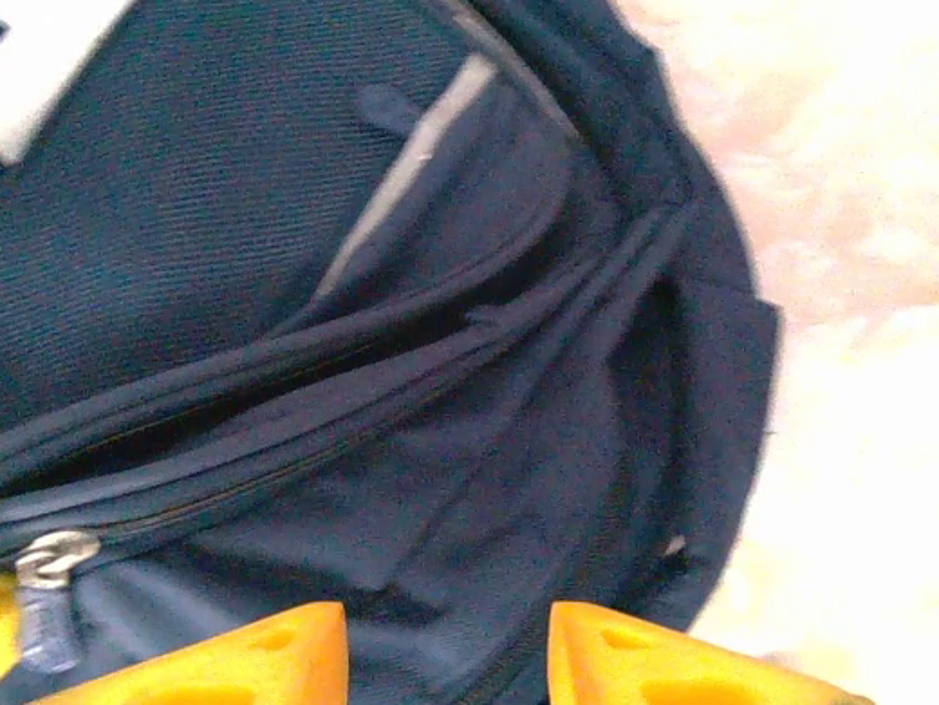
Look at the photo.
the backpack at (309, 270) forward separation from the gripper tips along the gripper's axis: 13.9 cm.
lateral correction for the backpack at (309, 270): Left.
